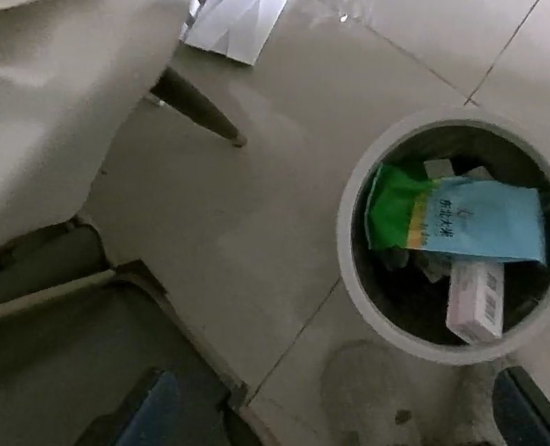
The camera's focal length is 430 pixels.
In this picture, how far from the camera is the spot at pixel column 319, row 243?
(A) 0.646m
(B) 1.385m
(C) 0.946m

A

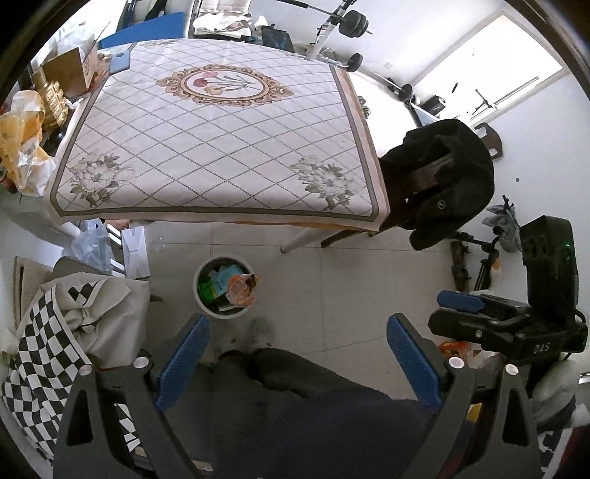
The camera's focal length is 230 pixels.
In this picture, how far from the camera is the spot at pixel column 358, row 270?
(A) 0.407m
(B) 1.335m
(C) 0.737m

B

